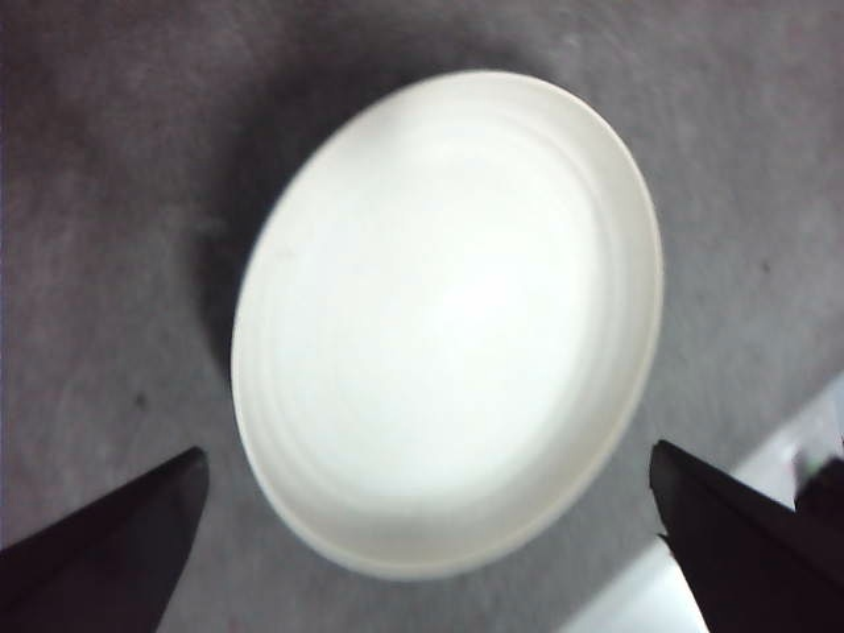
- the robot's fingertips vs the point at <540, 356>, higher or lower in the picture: lower
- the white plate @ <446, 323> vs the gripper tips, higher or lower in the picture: higher
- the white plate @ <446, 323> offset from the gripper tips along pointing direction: 13.5 cm
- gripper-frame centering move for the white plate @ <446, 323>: 0.5 cm right, 2.2 cm down
